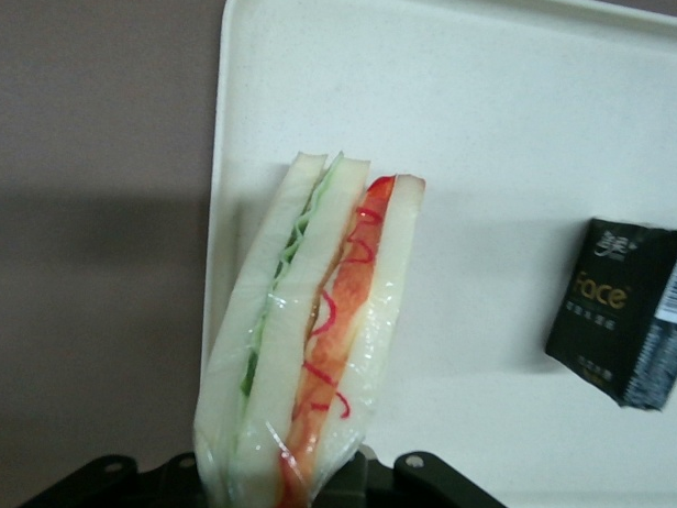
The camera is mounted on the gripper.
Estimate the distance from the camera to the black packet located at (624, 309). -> around 18.3 cm
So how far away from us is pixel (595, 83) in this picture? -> around 20.9 cm
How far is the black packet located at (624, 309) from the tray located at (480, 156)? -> around 9.3 cm
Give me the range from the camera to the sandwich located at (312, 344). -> around 10.7 cm
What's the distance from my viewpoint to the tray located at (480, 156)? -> around 20.6 cm
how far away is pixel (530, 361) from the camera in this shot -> around 22.8 cm
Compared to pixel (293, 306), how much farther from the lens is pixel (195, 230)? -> around 8.2 cm
